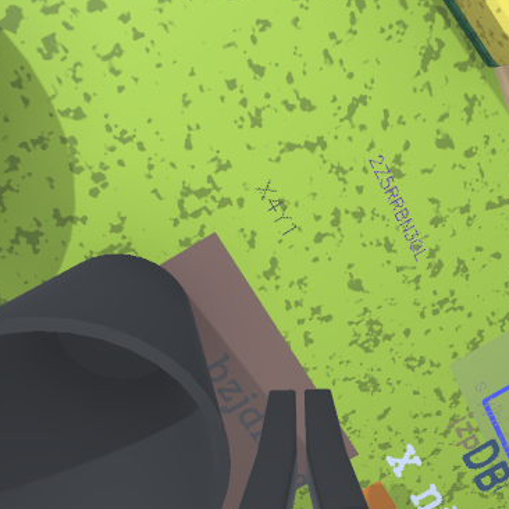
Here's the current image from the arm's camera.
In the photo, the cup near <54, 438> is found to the left of the gripper.
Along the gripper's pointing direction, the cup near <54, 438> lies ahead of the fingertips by 1.1 inches.
